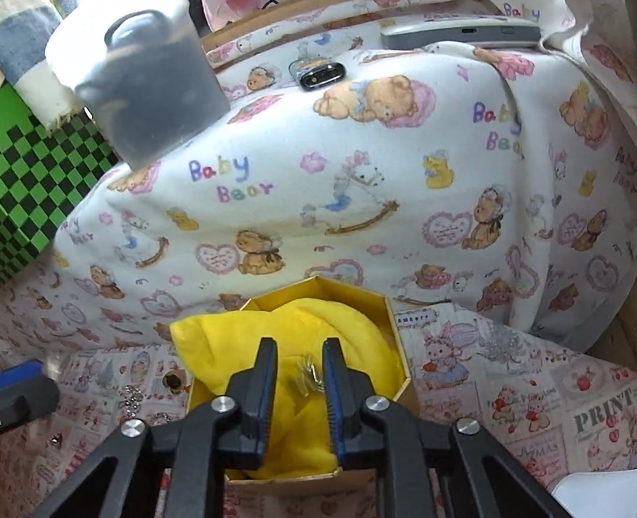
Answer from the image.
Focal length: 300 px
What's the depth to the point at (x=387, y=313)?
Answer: Estimated at 14.6 cm.
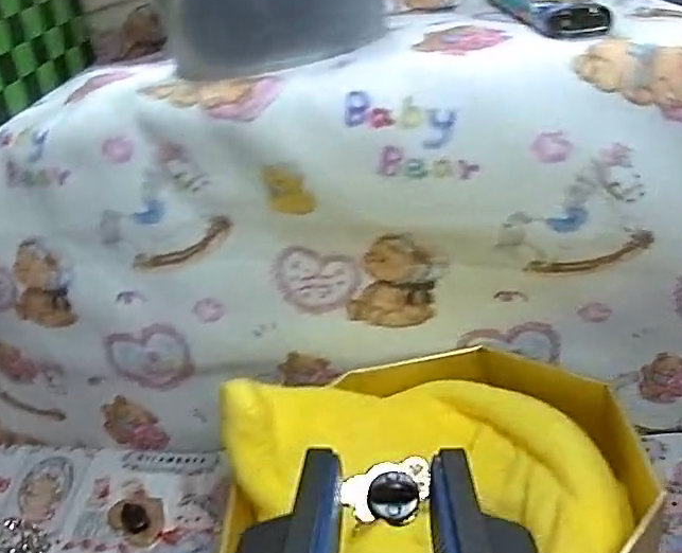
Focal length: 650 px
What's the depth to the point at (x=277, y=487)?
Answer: Estimated at 17.9 cm.
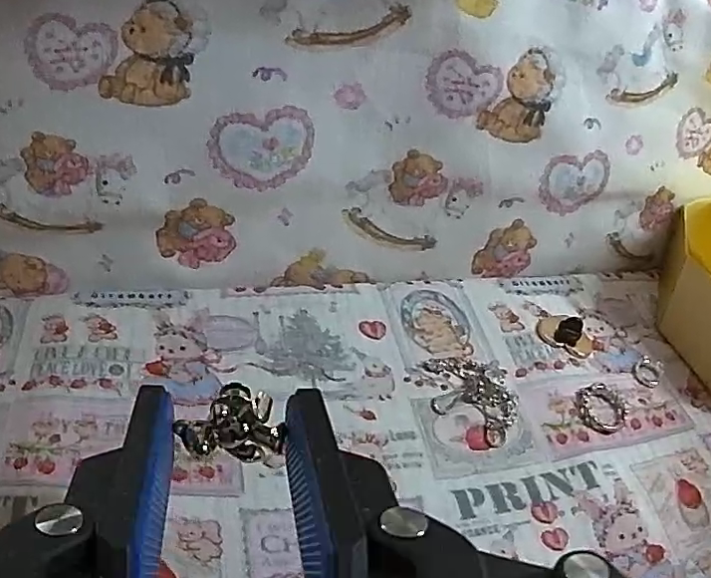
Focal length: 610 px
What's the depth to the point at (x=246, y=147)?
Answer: Estimated at 20.2 cm.
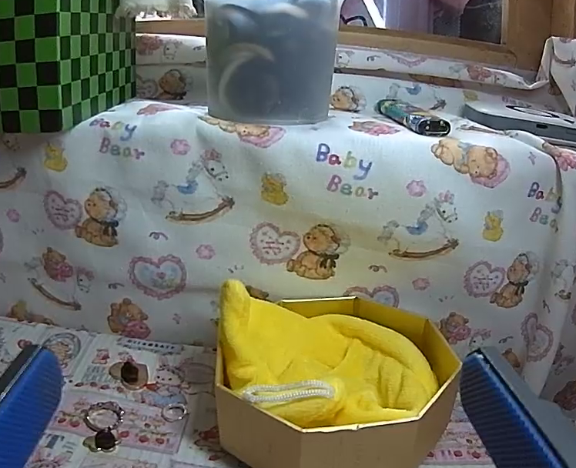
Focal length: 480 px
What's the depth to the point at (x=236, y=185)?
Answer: Estimated at 26.1 cm.
